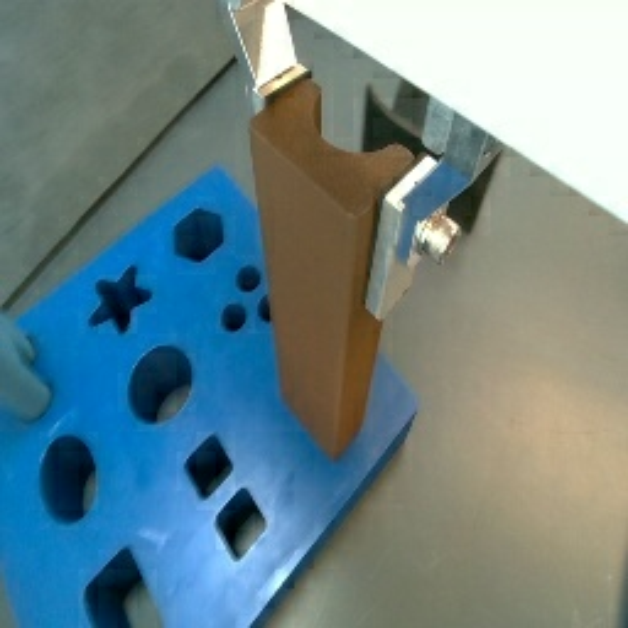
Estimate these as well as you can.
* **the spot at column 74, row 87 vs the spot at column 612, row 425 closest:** The spot at column 612, row 425.
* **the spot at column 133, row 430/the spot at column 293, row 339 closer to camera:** The spot at column 293, row 339.
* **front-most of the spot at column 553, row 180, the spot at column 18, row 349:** The spot at column 18, row 349.
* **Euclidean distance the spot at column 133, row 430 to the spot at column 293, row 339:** 5.0 inches.
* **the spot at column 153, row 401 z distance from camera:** 11.2 inches.
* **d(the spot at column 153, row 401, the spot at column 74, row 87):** 10.2 inches.
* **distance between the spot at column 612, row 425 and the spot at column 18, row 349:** 16.5 inches.
